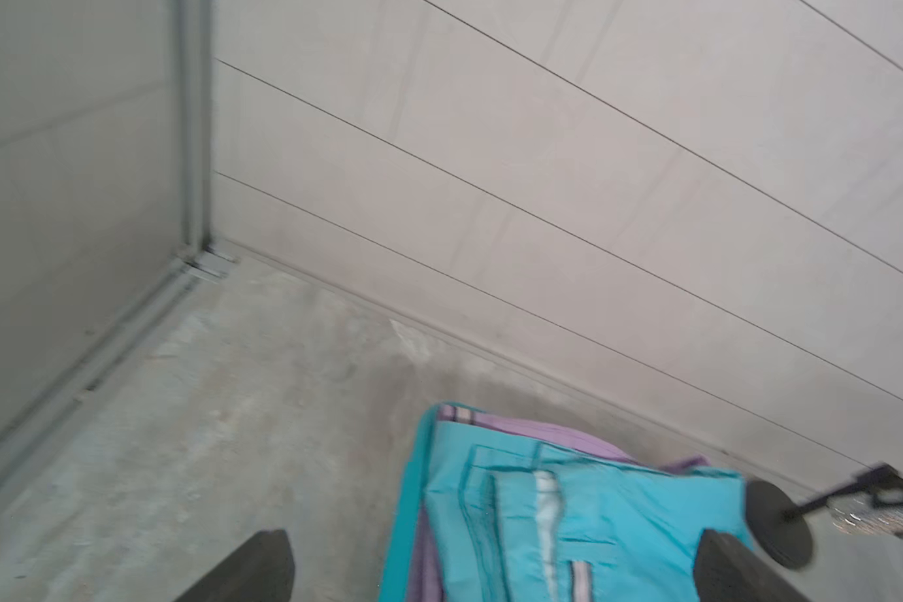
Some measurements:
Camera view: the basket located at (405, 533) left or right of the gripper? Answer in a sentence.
The side of the gripper that the basket located at (405, 533) is on is the left.
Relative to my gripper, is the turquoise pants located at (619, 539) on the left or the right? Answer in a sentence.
Relative to the end effector, the turquoise pants located at (619, 539) falls on the right.
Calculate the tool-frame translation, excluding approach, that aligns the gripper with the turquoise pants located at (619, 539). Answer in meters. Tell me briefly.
You'd move 0.094m right and 0.244m down.
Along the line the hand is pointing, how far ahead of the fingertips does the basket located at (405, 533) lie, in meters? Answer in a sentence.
For the fingertips to be even with the basket located at (405, 533), the arm must advance 0.128m.
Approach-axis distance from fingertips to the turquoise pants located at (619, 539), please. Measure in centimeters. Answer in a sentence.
The turquoise pants located at (619, 539) lies ahead of the gripper tips, along the gripper axis, by 16.7cm.
